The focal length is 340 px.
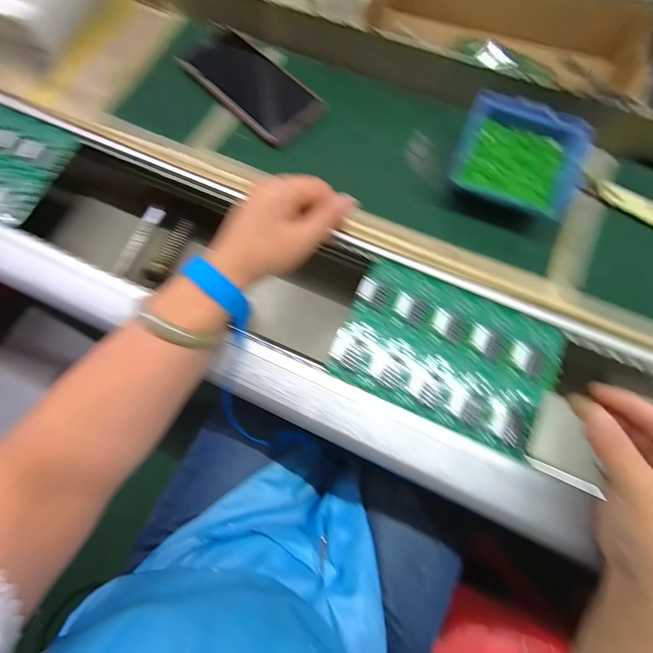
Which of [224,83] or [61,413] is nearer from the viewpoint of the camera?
[61,413]

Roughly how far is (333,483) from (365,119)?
0.44 meters

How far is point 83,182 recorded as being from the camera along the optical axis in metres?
0.40

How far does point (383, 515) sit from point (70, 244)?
0.58m

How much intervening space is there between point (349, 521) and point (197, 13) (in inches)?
26.20

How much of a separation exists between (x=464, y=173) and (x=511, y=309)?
13.4 centimetres

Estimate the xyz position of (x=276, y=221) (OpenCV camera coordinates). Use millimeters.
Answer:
(-39, -81, 266)

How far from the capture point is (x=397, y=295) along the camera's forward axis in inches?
12.45

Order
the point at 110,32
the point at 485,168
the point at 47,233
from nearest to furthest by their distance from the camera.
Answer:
the point at 485,168 < the point at 110,32 < the point at 47,233

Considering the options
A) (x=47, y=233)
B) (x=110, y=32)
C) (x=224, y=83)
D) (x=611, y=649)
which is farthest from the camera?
(x=47, y=233)

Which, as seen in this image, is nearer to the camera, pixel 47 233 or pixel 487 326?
pixel 487 326

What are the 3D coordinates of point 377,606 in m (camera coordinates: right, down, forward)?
(0.053, 0.289, 0.343)

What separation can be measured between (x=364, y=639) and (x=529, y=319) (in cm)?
34.6

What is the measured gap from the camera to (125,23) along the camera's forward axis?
40.8 centimetres

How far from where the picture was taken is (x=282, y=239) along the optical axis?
26.9 cm

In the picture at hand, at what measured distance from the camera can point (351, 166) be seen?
367mm

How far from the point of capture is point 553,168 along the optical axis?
0.33 m

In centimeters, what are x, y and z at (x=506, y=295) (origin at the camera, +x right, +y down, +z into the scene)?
(16.7, -2.8, 31.8)

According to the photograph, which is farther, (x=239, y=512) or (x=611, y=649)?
(x=239, y=512)

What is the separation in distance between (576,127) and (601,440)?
0.27 m

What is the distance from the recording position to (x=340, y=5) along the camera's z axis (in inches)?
18.67

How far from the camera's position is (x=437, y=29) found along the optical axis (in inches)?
21.15

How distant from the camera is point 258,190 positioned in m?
0.27
